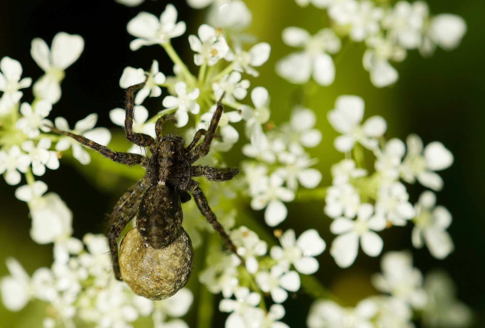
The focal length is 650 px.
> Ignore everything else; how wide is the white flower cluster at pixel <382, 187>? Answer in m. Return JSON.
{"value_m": 0.008}
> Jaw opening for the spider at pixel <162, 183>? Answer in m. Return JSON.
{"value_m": 0.010}
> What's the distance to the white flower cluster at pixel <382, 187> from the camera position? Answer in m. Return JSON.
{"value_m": 0.039}
